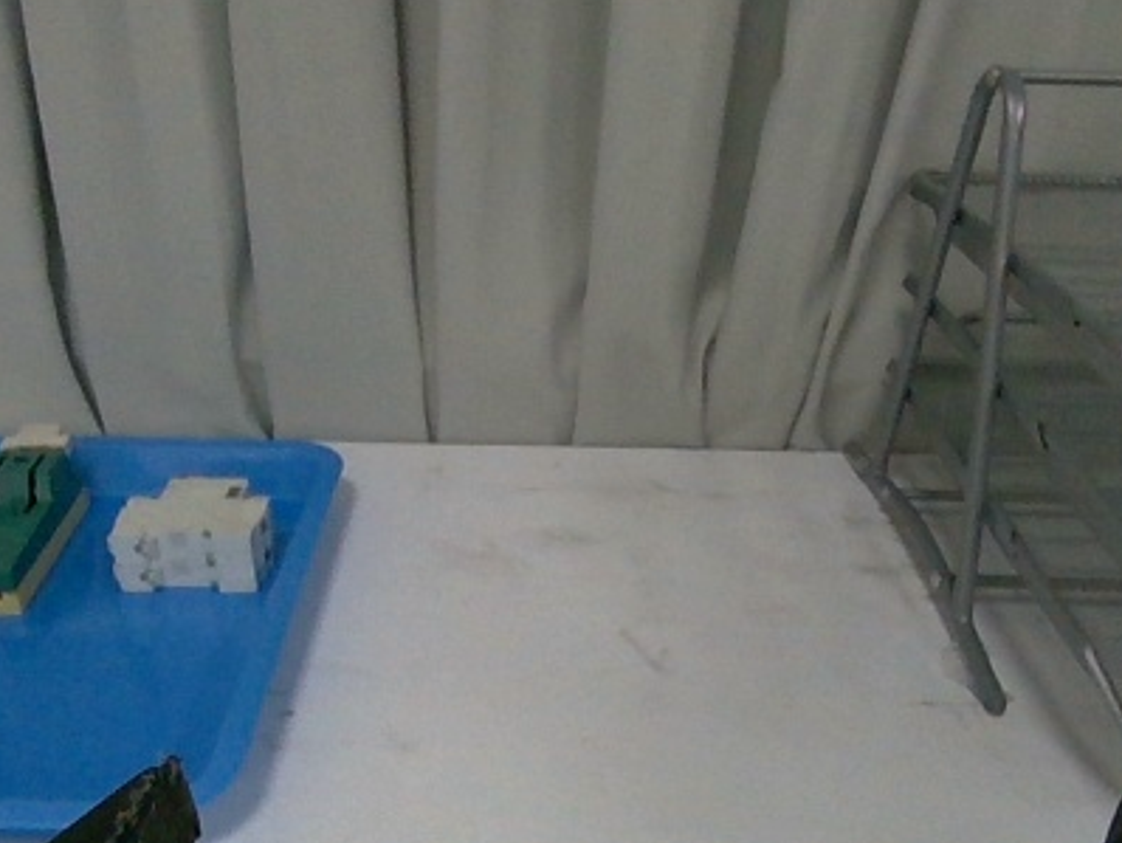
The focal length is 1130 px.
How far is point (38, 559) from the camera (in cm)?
59.2
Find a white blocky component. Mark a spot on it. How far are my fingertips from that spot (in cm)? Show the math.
Where the fingertips would meet: at (631, 778), depth ≈ 10.2 cm
White blocky component: at (204, 531), depth ≈ 58.0 cm
Ahead = object depth - fingertip depth = 58.0 - 10.2 = 47.8 cm
Right of the fingertips ≈ -17.8 cm
Down from the fingertips ≈ -2.6 cm
Straight-line distance = √(ahead² + right² + down²) = √(47.8² + (-17.8)² + (-2.6)²) = 51.1 cm
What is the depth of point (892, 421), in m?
0.680
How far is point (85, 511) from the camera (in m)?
0.660
